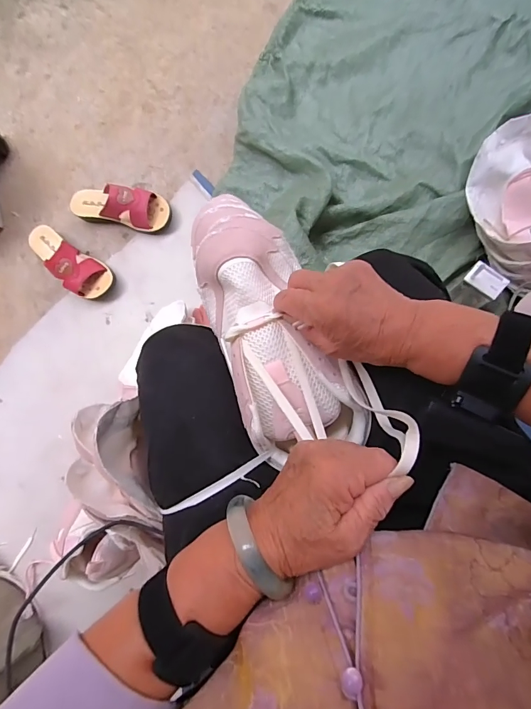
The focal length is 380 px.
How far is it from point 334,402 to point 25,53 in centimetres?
118.2

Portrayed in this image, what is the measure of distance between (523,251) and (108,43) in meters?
1.01

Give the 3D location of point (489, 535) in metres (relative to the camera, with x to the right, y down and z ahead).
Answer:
(0.171, 0.138, 0.290)

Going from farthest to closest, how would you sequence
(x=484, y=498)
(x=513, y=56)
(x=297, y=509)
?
(x=513, y=56) → (x=484, y=498) → (x=297, y=509)

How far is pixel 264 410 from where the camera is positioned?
1.093ft

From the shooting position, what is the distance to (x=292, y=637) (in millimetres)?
204

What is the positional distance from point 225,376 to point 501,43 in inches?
34.72

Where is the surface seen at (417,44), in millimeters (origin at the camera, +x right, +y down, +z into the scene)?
(302, -618, 759)

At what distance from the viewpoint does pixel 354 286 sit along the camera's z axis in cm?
27.8

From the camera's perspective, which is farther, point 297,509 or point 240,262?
point 240,262

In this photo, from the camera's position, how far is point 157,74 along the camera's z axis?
2.864 ft

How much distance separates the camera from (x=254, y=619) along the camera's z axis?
0.23m

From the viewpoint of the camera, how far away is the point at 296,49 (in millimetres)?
808

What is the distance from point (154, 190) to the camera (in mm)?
837

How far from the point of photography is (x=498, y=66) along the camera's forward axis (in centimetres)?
74.4

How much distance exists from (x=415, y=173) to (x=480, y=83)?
8.46 inches

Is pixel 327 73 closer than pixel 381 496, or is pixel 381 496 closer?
pixel 381 496

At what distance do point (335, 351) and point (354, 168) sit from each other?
0.61 m

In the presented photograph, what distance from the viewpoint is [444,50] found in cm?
75.6

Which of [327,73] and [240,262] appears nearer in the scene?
[240,262]

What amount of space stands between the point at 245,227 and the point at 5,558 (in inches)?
34.57

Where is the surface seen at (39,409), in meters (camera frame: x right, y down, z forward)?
(-0.491, 0.120, 0.829)

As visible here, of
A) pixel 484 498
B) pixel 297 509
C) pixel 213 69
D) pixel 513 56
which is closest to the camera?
pixel 297 509
